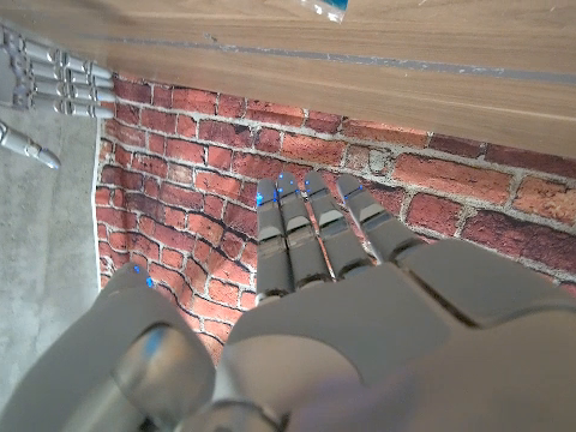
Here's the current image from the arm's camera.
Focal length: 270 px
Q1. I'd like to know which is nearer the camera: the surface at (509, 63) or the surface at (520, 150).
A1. The surface at (509, 63).

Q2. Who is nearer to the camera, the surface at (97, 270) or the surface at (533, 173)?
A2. The surface at (533, 173).

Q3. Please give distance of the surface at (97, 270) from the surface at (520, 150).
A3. About 133.6 cm.

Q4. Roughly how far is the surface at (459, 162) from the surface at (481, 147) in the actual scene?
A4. About 4.8 cm.

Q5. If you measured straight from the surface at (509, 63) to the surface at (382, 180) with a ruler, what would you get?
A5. About 29.6 cm.

